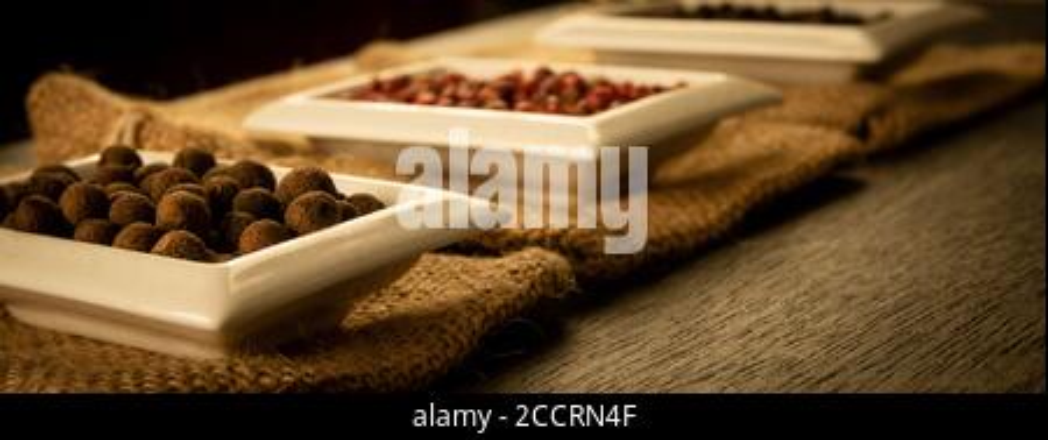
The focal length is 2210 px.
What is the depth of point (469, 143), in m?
0.41
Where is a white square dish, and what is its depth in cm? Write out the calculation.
Location: (511, 124)
Edge pixels: (245, 124), (776, 96)
Size in pixels = √((776 - 245)² + (124 - 96)²) = 532 px
Real size ≈ 10.0 cm
Distance from the camera = focal length · real size / size in pixels = 2210 · 10.0 / 532 = 41.5 cm
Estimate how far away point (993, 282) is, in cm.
37.6
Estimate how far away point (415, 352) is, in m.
0.33
